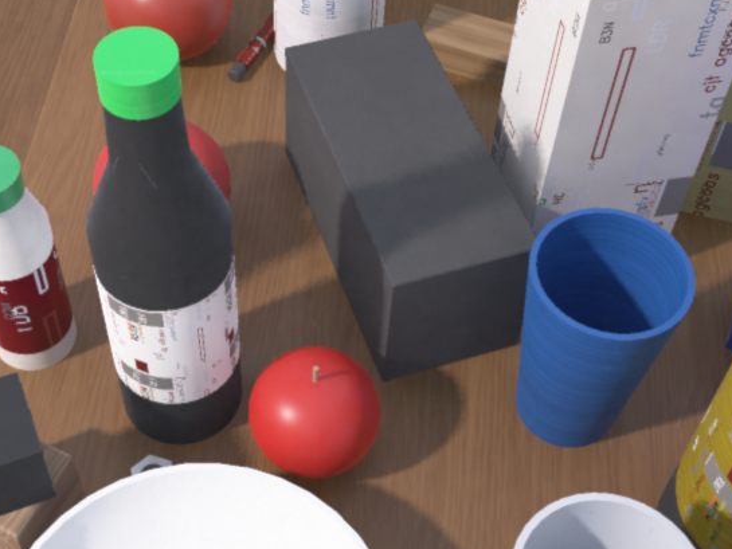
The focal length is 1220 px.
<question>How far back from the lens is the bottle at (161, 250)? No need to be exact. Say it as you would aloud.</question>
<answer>Forty-eight centimetres.</answer>
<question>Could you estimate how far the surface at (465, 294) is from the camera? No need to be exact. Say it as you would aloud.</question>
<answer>Fifty-eight centimetres.</answer>
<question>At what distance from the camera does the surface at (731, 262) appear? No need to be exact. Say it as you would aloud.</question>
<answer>Sixty-eight centimetres.</answer>
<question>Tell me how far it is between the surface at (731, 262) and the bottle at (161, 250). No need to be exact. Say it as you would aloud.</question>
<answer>Thirty-five centimetres.</answer>
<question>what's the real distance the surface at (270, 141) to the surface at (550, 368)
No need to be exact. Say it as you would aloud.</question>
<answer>Twenty-five centimetres.</answer>
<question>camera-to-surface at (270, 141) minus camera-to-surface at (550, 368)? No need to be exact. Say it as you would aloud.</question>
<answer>Seventeen centimetres.</answer>
